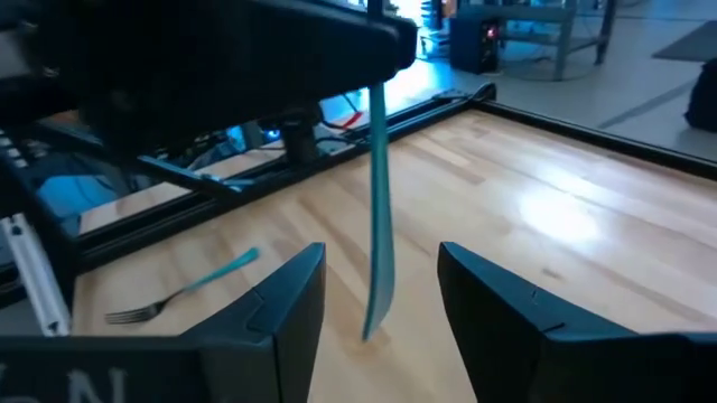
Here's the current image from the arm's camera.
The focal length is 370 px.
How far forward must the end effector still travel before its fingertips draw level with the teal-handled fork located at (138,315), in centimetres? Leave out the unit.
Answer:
23.6
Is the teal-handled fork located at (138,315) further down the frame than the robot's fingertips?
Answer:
yes
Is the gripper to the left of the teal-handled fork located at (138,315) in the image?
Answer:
no
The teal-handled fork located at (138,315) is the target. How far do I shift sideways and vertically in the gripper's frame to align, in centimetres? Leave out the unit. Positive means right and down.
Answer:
[-25.5, 20.6]
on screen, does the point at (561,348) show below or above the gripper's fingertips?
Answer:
below
